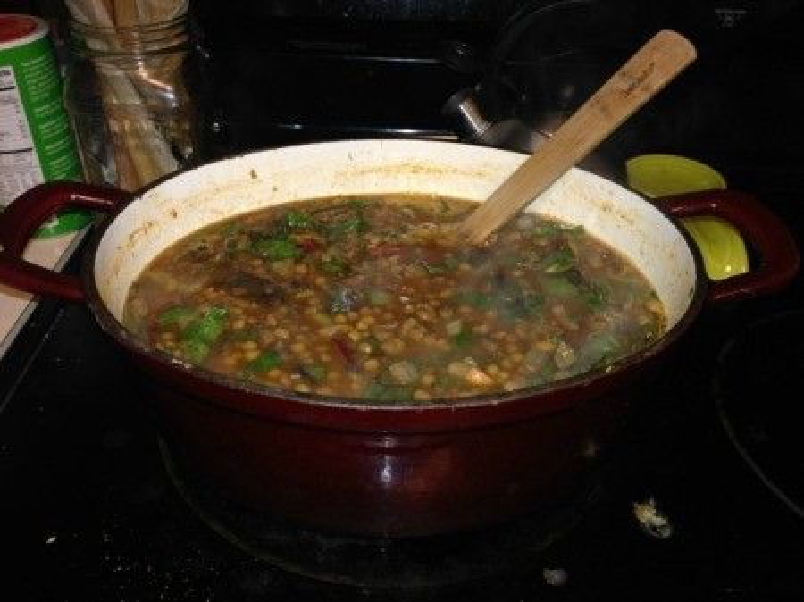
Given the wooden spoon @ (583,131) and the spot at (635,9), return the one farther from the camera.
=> the spot at (635,9)
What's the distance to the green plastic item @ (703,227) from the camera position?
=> 65.7 cm
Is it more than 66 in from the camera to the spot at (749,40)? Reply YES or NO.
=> NO
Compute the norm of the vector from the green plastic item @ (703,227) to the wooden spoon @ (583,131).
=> 13.1 cm
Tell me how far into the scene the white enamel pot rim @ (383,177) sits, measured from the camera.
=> 67.0 cm
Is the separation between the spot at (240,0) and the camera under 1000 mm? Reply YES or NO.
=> YES
